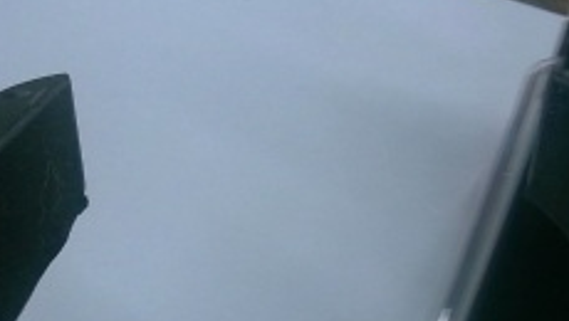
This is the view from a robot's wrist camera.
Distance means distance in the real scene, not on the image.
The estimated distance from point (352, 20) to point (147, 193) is thirteen centimetres.
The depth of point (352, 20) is twenty-six centimetres.
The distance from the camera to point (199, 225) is twenty-three centimetres.
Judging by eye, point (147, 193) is twenty-three centimetres from the camera.
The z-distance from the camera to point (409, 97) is twenty-four centimetres.
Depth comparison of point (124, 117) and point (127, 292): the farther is point (124, 117).
